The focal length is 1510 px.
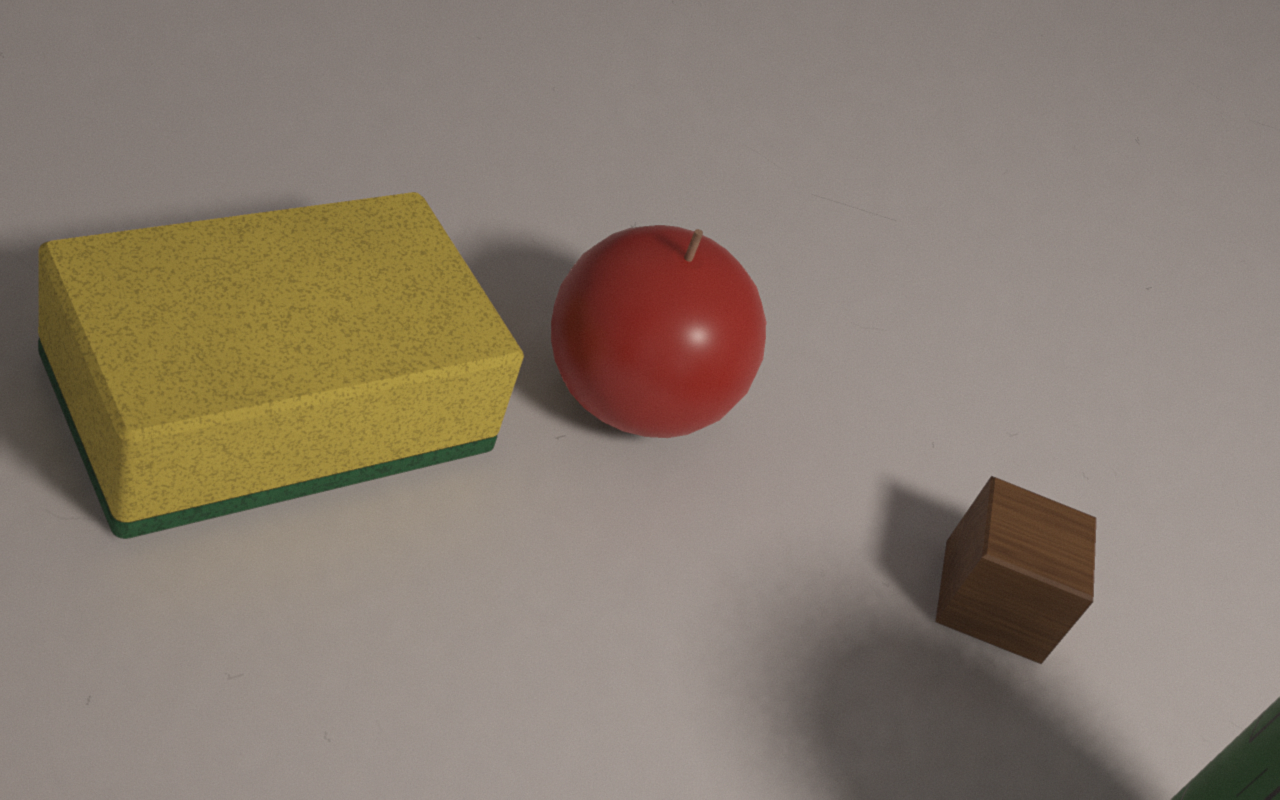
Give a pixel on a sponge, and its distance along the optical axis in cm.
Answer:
[269, 356], 38.7 cm

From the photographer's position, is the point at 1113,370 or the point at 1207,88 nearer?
the point at 1113,370

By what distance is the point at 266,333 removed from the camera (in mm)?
392

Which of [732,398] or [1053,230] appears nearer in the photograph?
[732,398]

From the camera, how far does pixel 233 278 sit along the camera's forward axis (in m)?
0.402

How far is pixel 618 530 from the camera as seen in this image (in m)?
0.434

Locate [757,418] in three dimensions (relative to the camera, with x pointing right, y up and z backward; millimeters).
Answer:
(38, -6, -483)

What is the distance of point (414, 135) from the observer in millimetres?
533

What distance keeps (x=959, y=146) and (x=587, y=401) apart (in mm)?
265

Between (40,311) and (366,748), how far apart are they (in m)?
0.149

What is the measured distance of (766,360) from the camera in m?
0.504

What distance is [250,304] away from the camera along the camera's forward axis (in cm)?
39.7

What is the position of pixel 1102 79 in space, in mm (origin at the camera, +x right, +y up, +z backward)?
(217, 150, -709)

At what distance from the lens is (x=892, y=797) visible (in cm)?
39.8

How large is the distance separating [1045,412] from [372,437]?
24.5cm

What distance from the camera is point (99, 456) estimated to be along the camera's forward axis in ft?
1.244

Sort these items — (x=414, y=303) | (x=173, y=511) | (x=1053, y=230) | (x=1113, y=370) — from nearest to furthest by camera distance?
(x=173, y=511), (x=414, y=303), (x=1113, y=370), (x=1053, y=230)

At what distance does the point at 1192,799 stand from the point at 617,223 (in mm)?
277
